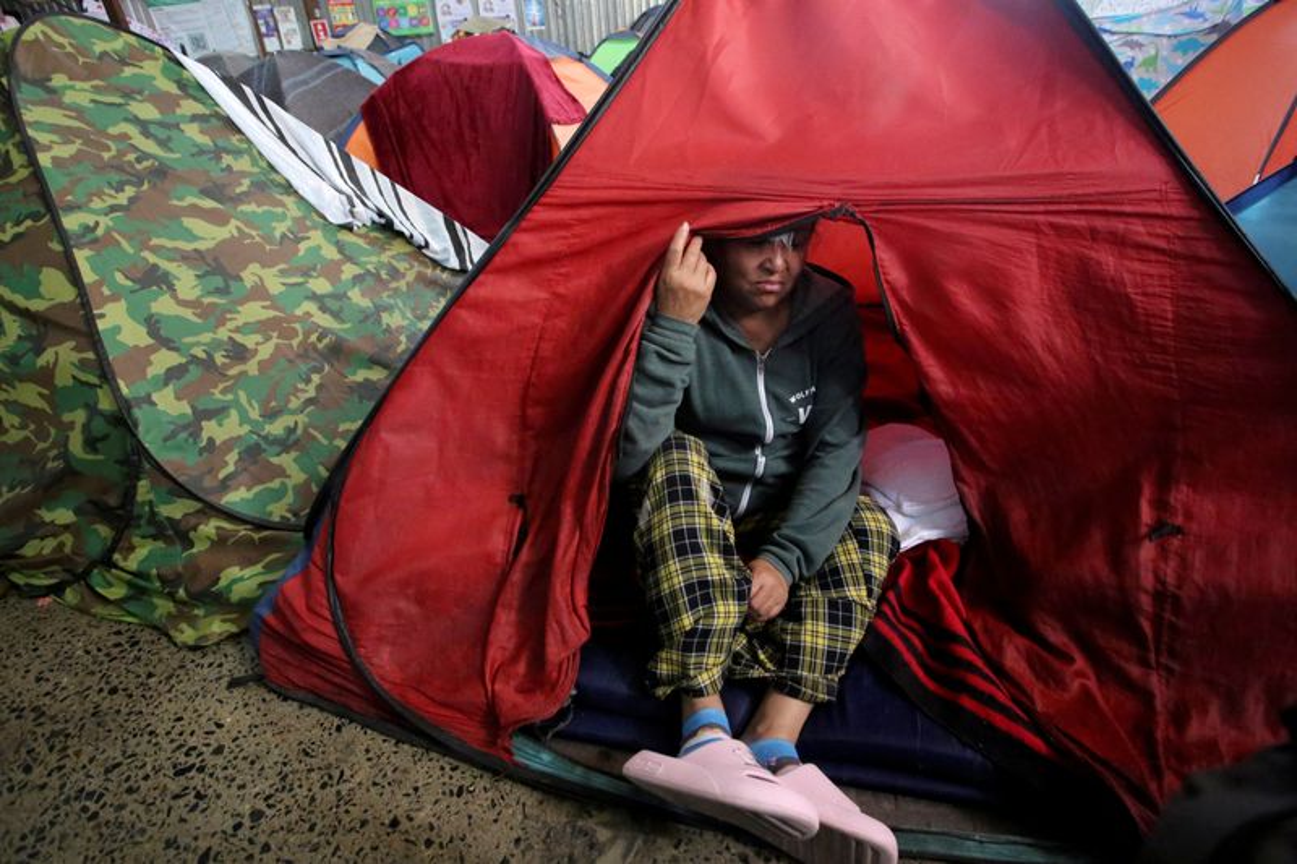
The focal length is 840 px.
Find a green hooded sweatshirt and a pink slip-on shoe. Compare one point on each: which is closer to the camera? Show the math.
Green hooded sweatshirt: at (762, 414), depth ≈ 139.8 cm
Pink slip-on shoe: at (725, 788), depth ≈ 106.3 cm
Comparison: 106.3 < 139.8
Answer: pink slip-on shoe
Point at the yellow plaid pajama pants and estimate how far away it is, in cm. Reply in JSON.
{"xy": [725, 584], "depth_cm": 127.4}
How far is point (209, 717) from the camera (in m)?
1.492
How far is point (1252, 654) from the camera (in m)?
1.139
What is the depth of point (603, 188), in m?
1.282
